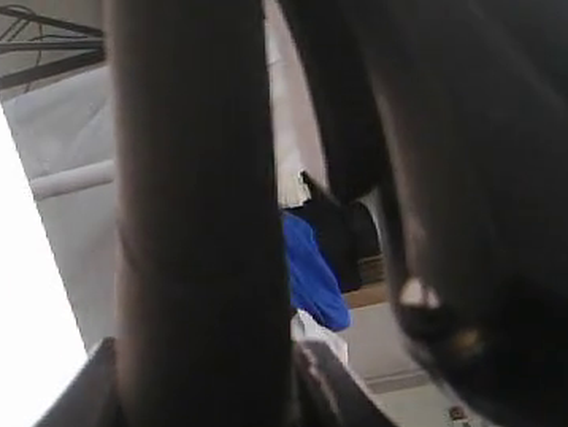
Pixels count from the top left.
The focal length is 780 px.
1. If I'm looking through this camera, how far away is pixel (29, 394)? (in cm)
Roughly 56.5 centimeters
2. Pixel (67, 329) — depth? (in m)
Roughly 0.666 meters
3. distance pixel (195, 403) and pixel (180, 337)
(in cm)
Roughly 0.8 centimeters
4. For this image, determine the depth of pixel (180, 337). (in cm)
Roughly 8.7 centimeters
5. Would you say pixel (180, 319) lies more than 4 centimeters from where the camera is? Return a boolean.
True
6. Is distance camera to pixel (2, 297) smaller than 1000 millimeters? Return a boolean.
True
